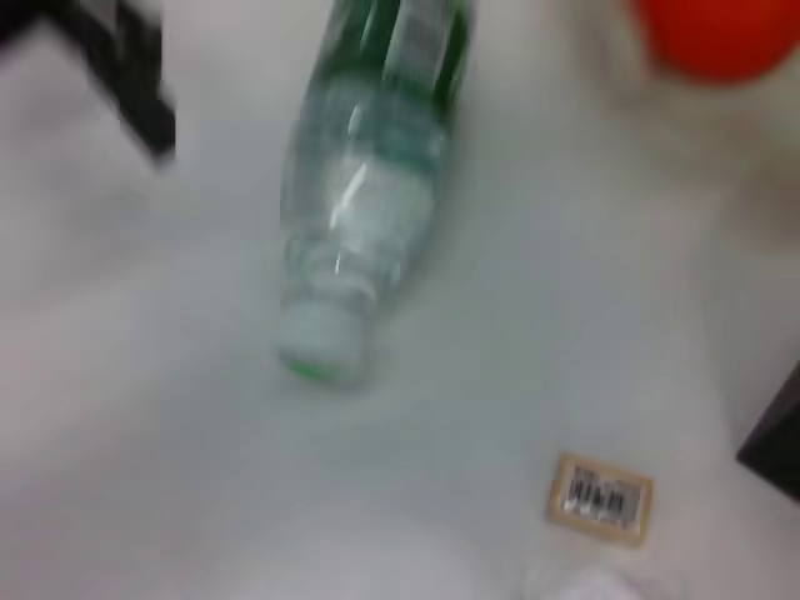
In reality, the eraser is 33 mm wide.
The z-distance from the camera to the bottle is 270 mm.
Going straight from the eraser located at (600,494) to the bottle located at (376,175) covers 135 mm.
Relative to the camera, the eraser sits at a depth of 259 mm.
